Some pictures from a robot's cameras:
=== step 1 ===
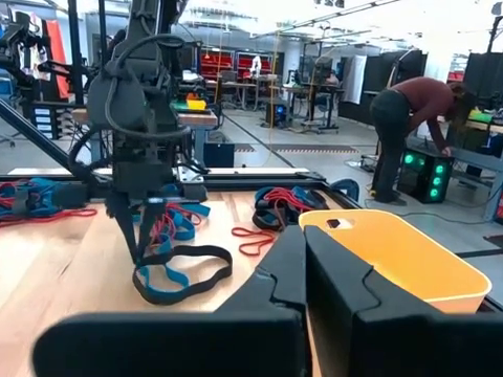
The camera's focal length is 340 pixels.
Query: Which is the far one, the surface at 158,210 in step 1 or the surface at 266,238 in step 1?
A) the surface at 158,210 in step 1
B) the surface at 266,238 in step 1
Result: B)
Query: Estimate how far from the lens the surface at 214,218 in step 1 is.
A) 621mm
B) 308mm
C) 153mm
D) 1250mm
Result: A)
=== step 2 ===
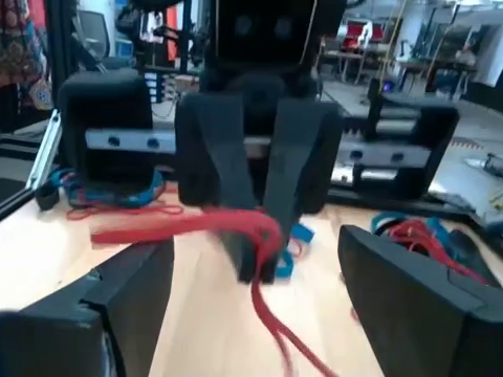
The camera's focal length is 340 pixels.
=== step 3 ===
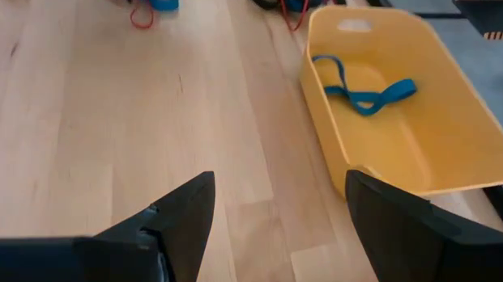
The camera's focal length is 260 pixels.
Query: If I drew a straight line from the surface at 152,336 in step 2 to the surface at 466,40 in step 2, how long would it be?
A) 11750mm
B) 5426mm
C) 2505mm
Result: B)
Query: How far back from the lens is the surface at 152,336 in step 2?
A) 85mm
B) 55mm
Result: A)
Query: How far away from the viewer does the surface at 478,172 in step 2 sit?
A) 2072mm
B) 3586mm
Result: B)
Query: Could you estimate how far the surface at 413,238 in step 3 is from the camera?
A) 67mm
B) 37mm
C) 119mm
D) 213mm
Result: A)
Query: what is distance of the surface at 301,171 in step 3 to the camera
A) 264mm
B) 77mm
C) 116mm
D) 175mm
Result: A)
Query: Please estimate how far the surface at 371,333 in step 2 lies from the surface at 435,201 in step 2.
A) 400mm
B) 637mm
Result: B)
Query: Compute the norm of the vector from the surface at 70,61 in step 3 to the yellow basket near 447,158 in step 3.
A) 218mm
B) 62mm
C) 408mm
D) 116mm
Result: C)
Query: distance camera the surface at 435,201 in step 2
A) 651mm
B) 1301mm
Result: A)
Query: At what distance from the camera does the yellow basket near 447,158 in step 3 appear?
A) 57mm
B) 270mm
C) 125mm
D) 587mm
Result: B)
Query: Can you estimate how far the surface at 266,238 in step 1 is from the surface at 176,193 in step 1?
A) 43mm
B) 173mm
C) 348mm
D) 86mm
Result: B)
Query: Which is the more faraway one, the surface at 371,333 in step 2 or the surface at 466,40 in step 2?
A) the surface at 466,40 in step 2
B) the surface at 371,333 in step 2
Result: A)
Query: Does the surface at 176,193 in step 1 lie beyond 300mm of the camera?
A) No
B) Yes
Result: B)
